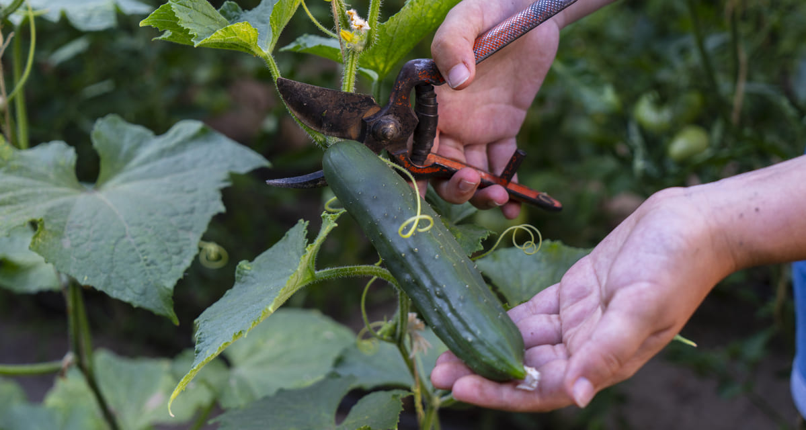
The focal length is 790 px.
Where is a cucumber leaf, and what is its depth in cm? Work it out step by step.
Location: (256, 293)
Opposite edges: (171, 400), (341, 211)
Size in the image = √((341 − 171)² + (400 − 211)²) = 254 px
Physical size ≈ 14.3 cm
Depth = focal length × physical size ÷ size in the image = 790 × 14.3 ÷ 254 = 44.5 cm
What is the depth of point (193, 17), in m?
0.460
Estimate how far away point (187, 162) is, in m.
0.639
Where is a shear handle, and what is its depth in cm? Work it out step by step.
Location: (487, 178)
Opposite edges: (390, 154), (561, 203)
Size in the image = √((561 − 390)² + (203 − 154)²) = 178 px
Physical size ≈ 11.6 cm
Depth = focal length × physical size ÷ size in the image = 790 × 11.6 ÷ 178 = 51.5 cm
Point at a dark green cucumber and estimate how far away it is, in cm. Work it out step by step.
Location: (427, 263)
Opposite edges: (333, 146), (517, 377)
Size in the image = √((517 − 333)² + (377 − 146)²) = 295 px
Physical size ≈ 16.2 cm
Depth = focal length × physical size ÷ size in the image = 790 × 16.2 ÷ 295 = 43.4 cm
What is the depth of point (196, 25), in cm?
46.0
